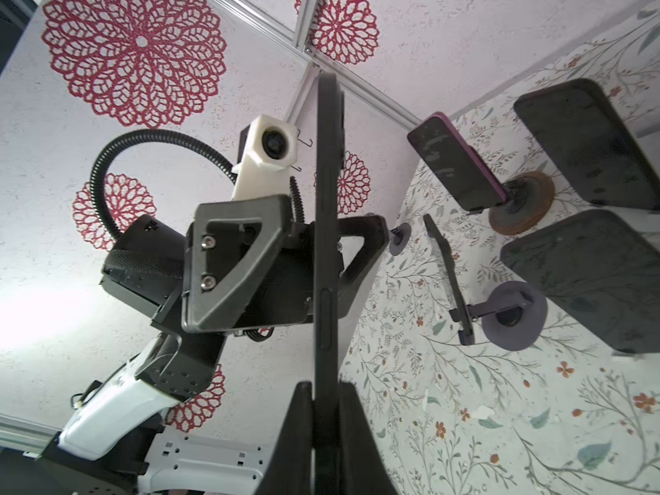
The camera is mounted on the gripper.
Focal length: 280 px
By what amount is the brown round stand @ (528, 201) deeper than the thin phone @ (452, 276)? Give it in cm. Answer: 8.7 cm
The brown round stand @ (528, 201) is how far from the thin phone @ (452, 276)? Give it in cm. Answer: 19.1 cm
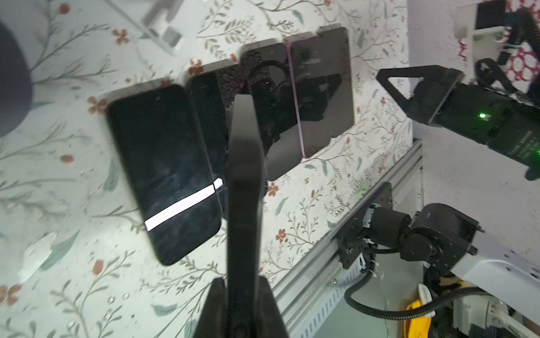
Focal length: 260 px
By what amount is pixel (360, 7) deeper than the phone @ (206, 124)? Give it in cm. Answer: 18.4 cm
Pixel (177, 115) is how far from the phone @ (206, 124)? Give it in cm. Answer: 3.2 cm
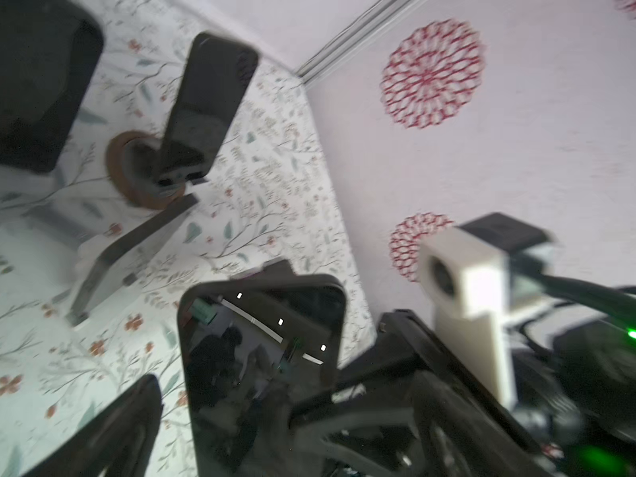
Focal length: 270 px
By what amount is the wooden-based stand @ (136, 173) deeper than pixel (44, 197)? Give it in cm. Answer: 6.5 cm
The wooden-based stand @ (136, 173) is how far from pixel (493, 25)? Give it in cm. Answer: 69.9 cm
